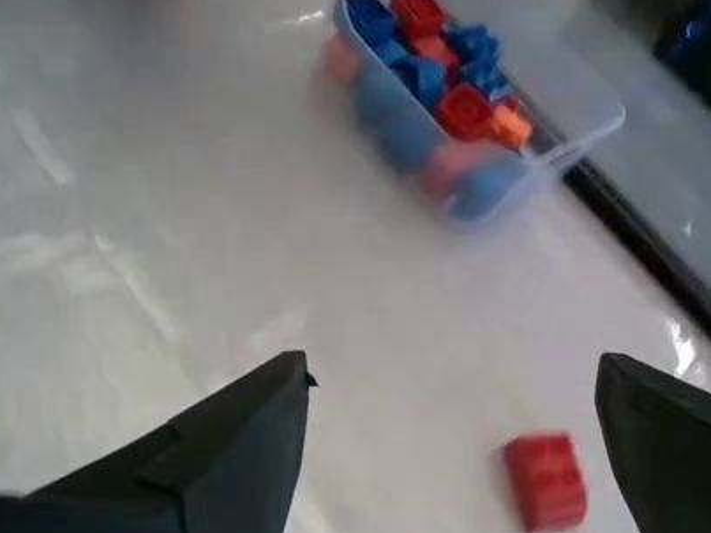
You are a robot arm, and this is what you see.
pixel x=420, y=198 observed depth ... 16 inches.
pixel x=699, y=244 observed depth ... 74 inches.
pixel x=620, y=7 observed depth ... 105 inches.
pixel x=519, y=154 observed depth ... 16 inches.
